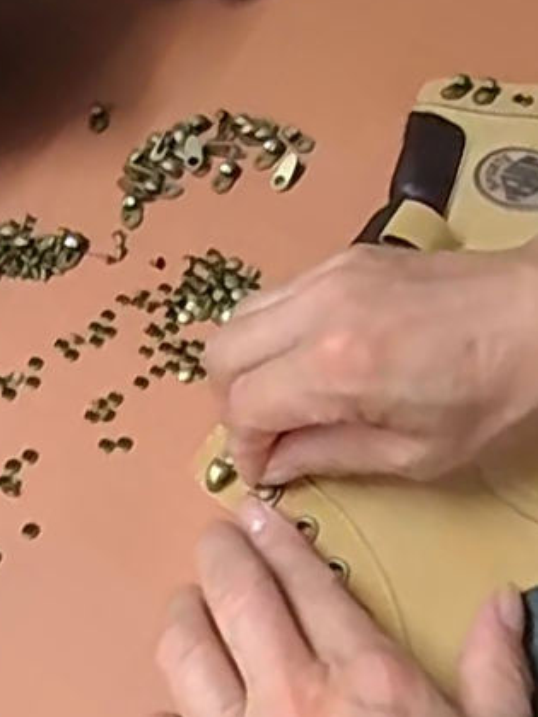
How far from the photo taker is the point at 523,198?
1.289 ft

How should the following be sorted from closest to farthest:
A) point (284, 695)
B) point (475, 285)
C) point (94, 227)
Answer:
point (284, 695) < point (475, 285) < point (94, 227)

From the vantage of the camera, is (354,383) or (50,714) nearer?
(354,383)

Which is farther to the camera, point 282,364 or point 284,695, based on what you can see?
point 282,364

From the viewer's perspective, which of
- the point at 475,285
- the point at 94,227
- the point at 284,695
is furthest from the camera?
the point at 94,227

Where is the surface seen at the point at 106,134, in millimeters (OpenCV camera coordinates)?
(-80, -110, 461)

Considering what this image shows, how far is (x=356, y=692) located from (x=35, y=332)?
0.649 feet

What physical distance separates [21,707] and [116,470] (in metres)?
0.079

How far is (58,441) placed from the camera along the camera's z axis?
1.184ft

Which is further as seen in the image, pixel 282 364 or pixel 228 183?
pixel 228 183

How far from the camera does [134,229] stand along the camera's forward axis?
41.6 cm

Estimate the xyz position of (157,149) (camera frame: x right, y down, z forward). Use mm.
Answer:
(-51, -96, 435)

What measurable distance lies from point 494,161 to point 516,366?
0.155 metres

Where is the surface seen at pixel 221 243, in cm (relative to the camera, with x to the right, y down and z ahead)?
(-2.0, -4.9, 40.7)

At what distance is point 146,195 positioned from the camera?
42.5 centimetres

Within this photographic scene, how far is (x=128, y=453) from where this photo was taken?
1.166 feet

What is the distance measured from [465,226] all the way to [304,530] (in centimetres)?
14.1

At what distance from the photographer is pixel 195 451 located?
35.3 cm

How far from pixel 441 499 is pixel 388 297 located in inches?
3.16

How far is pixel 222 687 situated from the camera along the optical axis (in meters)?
0.268

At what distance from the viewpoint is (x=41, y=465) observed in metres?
0.356

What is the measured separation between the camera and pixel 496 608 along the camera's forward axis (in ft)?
0.983

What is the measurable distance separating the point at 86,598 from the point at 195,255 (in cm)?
14.3
